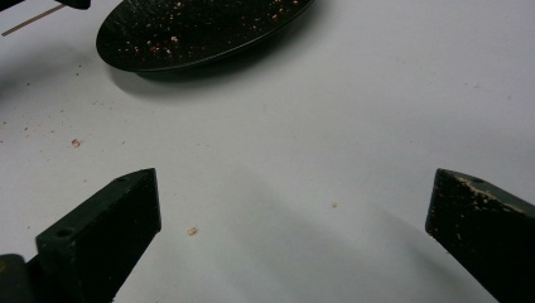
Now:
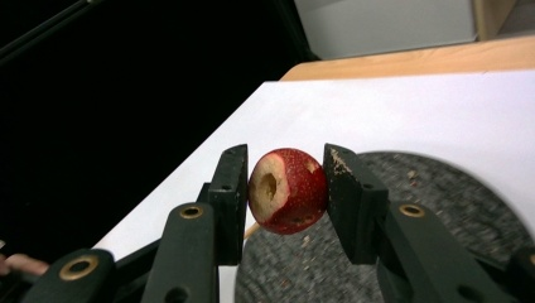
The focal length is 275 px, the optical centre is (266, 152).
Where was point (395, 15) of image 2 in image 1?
out of view
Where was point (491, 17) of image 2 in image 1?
out of view
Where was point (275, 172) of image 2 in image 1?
moved
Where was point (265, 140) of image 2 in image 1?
out of view
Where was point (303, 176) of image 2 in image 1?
moved
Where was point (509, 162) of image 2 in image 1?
out of view
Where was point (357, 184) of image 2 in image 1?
on the gripper
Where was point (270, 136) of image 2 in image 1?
out of view
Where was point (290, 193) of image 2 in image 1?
moved
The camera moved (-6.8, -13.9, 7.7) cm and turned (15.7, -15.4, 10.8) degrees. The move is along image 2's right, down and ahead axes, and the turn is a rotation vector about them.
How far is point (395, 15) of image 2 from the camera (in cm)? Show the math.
Match in image 1: out of view, so can't triangulate
Depth ≈ 143.8 cm
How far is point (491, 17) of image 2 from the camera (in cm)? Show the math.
Match in image 1: out of view, so can't triangulate
Depth ≈ 121.5 cm
